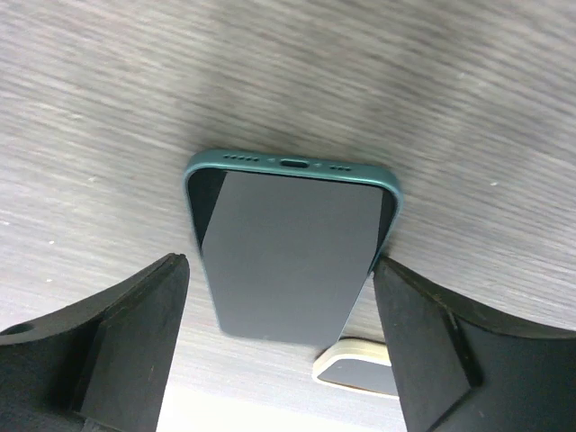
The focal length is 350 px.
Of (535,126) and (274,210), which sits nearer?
(535,126)

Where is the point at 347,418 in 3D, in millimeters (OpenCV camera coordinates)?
(74, 250, 438)

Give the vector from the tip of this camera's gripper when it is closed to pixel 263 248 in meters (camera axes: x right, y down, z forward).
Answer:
(-0.007, -0.006, -0.006)

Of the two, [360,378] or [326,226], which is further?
[360,378]

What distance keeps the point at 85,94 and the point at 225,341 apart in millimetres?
207

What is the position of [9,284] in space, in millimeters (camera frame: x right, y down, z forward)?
(-187, 45, 234)

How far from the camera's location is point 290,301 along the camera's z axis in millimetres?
178

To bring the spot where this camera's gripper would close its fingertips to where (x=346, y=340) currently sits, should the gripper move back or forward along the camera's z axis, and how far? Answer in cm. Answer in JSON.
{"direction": "forward", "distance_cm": 7.3}

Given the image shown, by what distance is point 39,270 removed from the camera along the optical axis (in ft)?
0.68

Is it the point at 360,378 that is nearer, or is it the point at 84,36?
the point at 84,36

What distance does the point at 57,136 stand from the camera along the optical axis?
0.12m

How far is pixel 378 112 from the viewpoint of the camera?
94 millimetres

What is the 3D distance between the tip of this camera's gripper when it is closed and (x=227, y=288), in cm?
4.0

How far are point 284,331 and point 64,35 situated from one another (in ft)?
0.58

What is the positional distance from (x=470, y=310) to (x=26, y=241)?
205 mm

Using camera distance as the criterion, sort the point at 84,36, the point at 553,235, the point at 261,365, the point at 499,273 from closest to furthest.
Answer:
the point at 84,36, the point at 553,235, the point at 499,273, the point at 261,365

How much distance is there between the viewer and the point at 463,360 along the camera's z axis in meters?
0.08

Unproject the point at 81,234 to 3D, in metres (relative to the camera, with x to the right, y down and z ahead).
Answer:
(-0.099, 0.008, 0.167)

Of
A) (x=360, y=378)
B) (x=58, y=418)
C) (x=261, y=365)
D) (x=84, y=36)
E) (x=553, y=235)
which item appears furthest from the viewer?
(x=261, y=365)

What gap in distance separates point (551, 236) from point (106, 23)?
15.1 centimetres

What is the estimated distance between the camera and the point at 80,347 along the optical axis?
2.76 inches

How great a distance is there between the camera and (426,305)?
9.6 cm

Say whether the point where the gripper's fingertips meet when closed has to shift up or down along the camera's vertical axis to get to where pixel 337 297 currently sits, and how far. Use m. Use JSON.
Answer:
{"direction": "down", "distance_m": 0.020}

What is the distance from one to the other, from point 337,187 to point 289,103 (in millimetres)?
31

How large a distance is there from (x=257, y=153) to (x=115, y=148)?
0.05 m

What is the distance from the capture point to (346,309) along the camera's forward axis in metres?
0.18

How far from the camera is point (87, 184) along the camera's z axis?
0.446 feet
